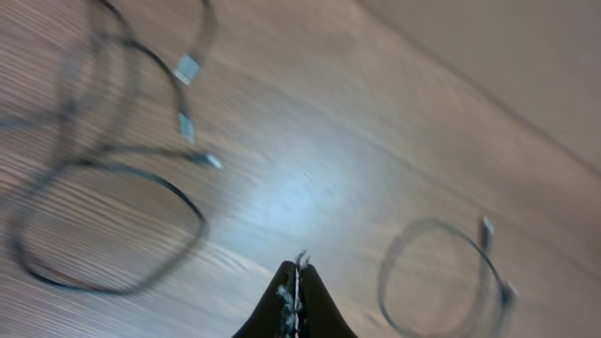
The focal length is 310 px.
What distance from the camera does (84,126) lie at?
336mm

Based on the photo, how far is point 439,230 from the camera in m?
0.45

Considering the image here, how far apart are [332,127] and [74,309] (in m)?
0.37

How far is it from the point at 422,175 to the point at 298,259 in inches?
8.60

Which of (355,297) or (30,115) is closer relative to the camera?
(30,115)

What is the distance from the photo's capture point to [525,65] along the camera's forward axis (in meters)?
0.51

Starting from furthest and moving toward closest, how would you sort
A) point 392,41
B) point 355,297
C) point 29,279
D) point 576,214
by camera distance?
1. point 576,214
2. point 392,41
3. point 355,297
4. point 29,279

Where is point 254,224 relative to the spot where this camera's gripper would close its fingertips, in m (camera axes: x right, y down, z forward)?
(-0.058, 0.035, 0.286)

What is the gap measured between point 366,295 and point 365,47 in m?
0.35

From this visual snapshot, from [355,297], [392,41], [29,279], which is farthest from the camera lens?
[392,41]

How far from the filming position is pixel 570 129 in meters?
0.53

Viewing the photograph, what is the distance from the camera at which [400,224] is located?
43.5 cm

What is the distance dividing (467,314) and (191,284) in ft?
1.33

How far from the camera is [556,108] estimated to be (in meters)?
0.53

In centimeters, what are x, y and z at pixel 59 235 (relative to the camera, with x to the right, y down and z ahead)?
(-26.2, 7.1, 32.6)

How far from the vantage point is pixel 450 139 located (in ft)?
1.53

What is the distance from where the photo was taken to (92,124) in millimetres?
338

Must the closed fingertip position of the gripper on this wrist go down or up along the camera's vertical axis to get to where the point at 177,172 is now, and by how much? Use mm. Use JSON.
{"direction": "up", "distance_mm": 31}

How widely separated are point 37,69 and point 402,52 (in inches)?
17.95

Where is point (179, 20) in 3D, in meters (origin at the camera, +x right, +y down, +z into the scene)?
(-0.147, -0.181, 0.366)

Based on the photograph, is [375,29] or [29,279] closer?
[29,279]

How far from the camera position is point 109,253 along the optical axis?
0.34 metres

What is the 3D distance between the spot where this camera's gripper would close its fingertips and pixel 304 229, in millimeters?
306

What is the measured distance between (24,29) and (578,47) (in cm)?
83.3

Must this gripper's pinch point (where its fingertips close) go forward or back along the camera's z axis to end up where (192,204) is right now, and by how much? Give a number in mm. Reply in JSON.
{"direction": "forward", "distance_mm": 268}

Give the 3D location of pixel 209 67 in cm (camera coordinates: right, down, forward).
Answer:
(-11.3, -12.6, 37.4)
